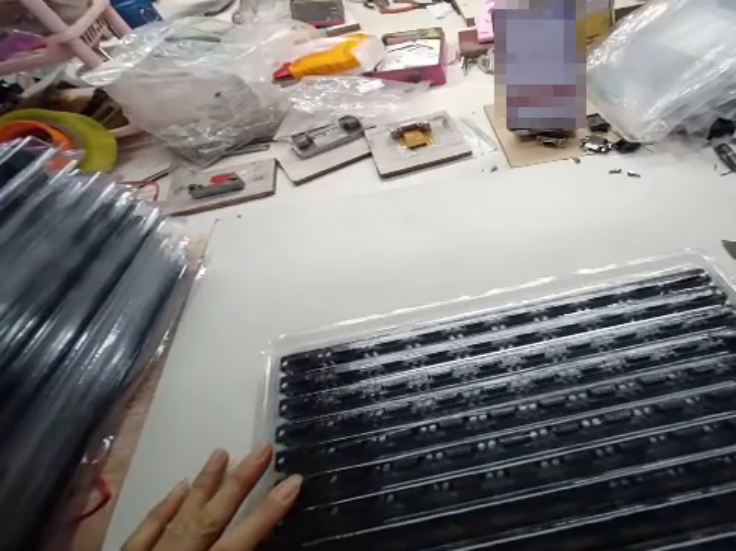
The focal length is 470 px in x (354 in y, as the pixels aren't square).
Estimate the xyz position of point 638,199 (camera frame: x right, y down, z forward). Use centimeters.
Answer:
(24.2, -8.6, 38.2)

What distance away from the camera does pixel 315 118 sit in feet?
1.926

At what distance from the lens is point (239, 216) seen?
522 mm

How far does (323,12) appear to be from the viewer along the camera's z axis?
803mm

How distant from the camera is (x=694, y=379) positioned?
0.284 metres

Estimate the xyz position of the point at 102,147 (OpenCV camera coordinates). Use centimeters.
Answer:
(-32.6, -21.5, 61.9)

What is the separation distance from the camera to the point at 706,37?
36.3cm

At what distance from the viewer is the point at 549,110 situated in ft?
1.353

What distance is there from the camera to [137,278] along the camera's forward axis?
0.429 meters

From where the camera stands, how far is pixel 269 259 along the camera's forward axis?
1.505ft

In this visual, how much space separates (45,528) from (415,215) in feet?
1.167

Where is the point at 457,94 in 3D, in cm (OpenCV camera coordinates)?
(11.2, -31.0, 55.2)

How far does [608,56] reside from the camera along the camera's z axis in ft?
1.495
